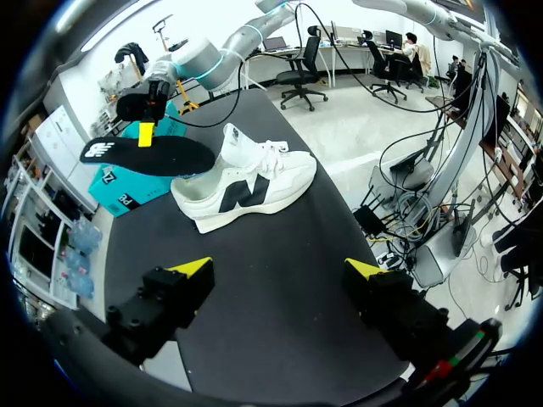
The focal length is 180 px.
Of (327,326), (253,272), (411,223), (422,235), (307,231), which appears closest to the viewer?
(327,326)

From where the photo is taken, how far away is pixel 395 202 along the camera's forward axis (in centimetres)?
87.3

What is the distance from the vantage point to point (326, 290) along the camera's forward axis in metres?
0.25

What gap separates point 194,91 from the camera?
2560mm

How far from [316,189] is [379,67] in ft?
8.99

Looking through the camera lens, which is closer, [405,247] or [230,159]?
[230,159]

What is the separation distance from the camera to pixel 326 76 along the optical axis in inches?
108.73

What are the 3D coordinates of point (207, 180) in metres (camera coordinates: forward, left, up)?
(0.341, 0.137, 0.039)

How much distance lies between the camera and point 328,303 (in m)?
0.24

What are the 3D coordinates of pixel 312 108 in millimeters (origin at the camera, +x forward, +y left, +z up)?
(2001, -462, 1143)

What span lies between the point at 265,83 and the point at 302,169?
3313 mm

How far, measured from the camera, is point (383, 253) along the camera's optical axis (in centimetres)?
82.1

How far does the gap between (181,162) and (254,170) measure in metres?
0.13

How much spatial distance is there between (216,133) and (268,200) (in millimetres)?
403

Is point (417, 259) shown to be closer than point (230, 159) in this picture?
No

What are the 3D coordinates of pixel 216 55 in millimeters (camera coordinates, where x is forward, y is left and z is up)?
(343, 157, 385)

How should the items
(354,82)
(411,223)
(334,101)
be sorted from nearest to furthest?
1. (411,223)
2. (334,101)
3. (354,82)

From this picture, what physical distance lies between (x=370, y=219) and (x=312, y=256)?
821 millimetres

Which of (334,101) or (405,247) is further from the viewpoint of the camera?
(334,101)

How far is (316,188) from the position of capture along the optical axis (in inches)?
14.59

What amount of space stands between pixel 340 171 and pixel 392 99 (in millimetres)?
1983

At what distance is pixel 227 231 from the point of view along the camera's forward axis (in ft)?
1.14

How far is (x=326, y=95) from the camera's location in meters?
2.12
